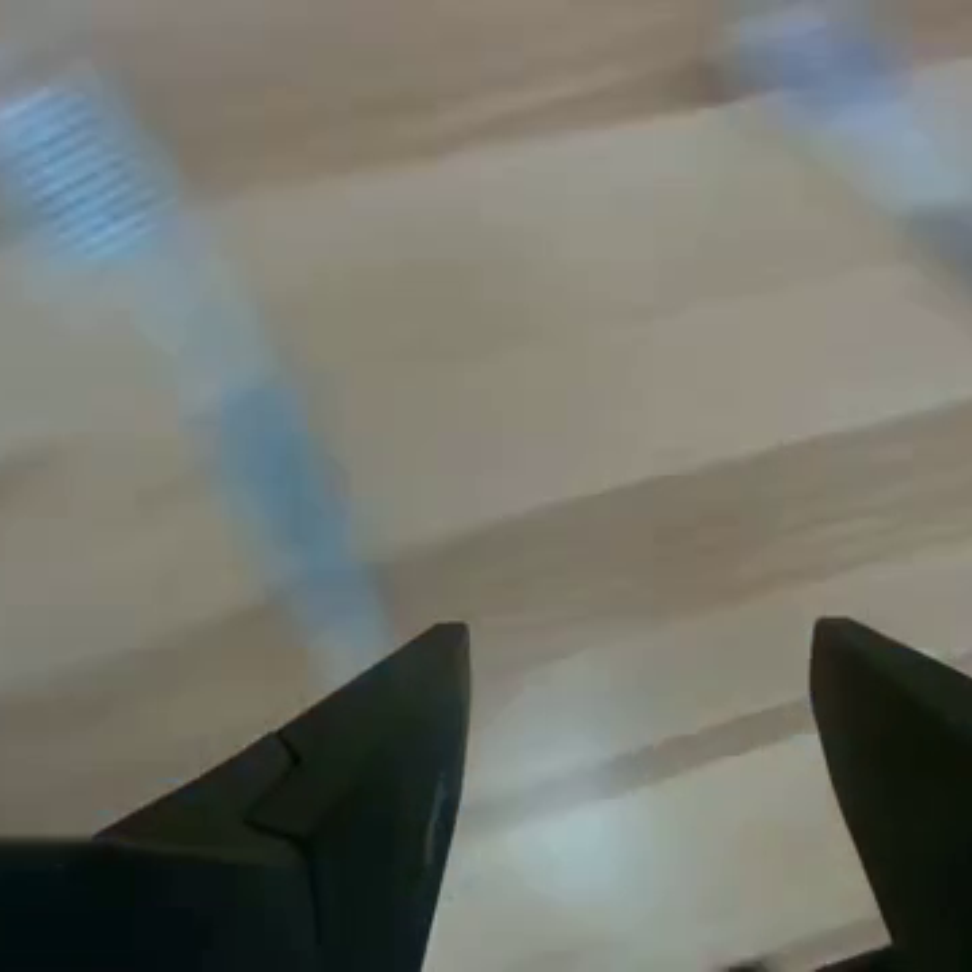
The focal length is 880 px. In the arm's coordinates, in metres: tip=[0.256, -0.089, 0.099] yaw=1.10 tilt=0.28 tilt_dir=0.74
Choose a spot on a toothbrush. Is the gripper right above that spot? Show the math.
Toothbrush: pixel (55, 152)
Where the gripper would land: (492, 376)
Error right in the image ≈ -0.083 m
Error up in the image ≈ 0.053 m
Image right, in the arm's axes = (cos(yaw), sin(yaw)) = (cos(1.10), sin(1.10)) = (0.454, 0.891)
Image up, in the arm's axes = (-sin(yaw), cos(yaw)) = (-0.891, 0.454)
Move = error right × image right + error up × image up = -0.083 × (0.454, 0.891) + 0.053 × (-0.891, 0.454) = (-0.085, -0.050) m
New position = tip + move = (0.256, -0.089) + (-0.085, -0.050) = (0.171, -0.139) m
Length of the move = √((-0.085)² + (-0.050)²) = 0.099 m
Lined up (within 0.02 m)? 0.099 ≥ 0.02, so no
